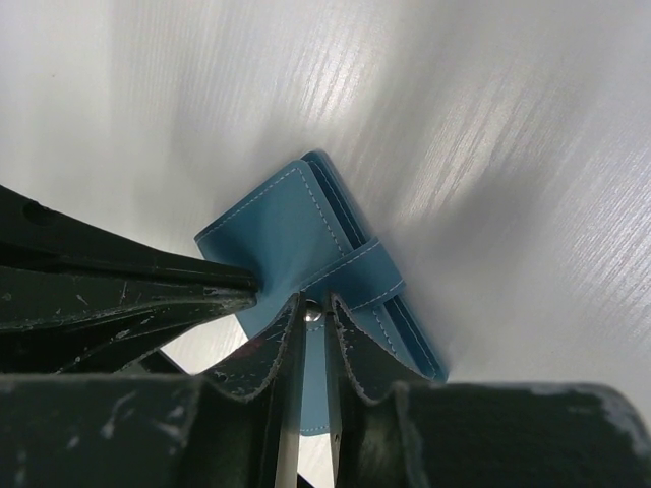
Which would the camera see as farther away: the spot at (272, 163) or the spot at (236, 438)? Answer in a sentence.
Answer: Of the spot at (272, 163) and the spot at (236, 438), the one sitting further away is the spot at (272, 163).
Estimate depth: the spot at (163, 122). Round it. Answer in a sentence.
Answer: The z-distance from the camera to the spot at (163, 122) is 20 centimetres.
Compare the depth of the spot at (634, 223) and the spot at (389, 38). Which is farther? Answer in a sentence.
Answer: Of the two, the spot at (634, 223) and the spot at (389, 38), the farther is the spot at (389, 38).
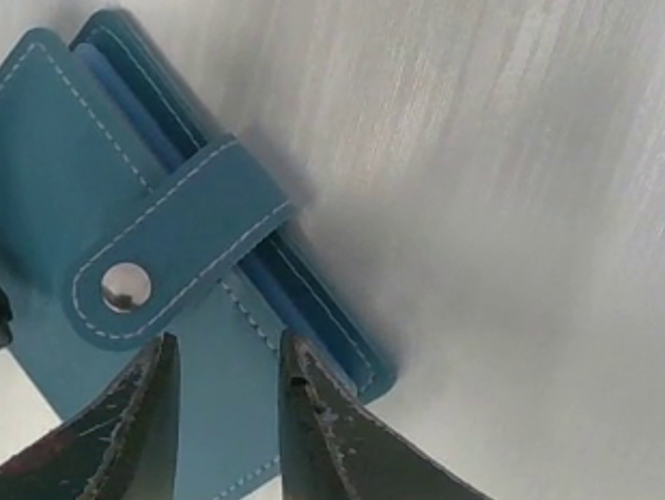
Which would the camera see as farther away: the spot at (9, 399) or the spot at (483, 70)? Answer in a sentence.
Answer: Of the spot at (9, 399) and the spot at (483, 70), the one sitting further away is the spot at (9, 399).
Estimate depth: the spot at (633, 167). Round it. Answer in a sentence.
Answer: The z-distance from the camera to the spot at (633, 167) is 15 centimetres.
Compare the depth of the spot at (586, 261) and the spot at (72, 481). Which is farther? Answer in a sentence.
Answer: Of the two, the spot at (586, 261) and the spot at (72, 481), the farther is the spot at (586, 261).
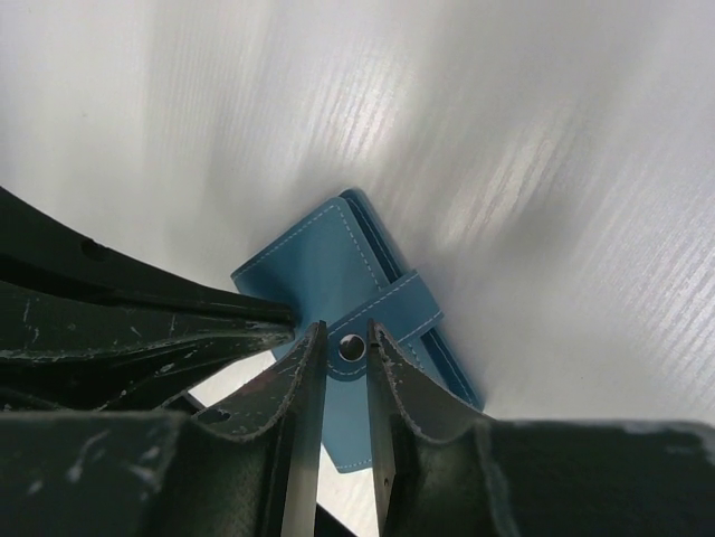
Which would the camera see as farther away: the spot at (265, 95) or the spot at (626, 226)? Answer in a sentence.
Answer: Of the spot at (265, 95) and the spot at (626, 226), the one sitting further away is the spot at (265, 95).
Estimate depth: the spot at (287, 173). Round it. Answer in a sentence.
Answer: The z-distance from the camera to the spot at (287, 173) is 20 centimetres.
Compare the depth of the spot at (56, 318) and the spot at (421, 412). Which is farther? Answer in a sentence.
Answer: Of the two, the spot at (56, 318) and the spot at (421, 412), the farther is the spot at (56, 318).
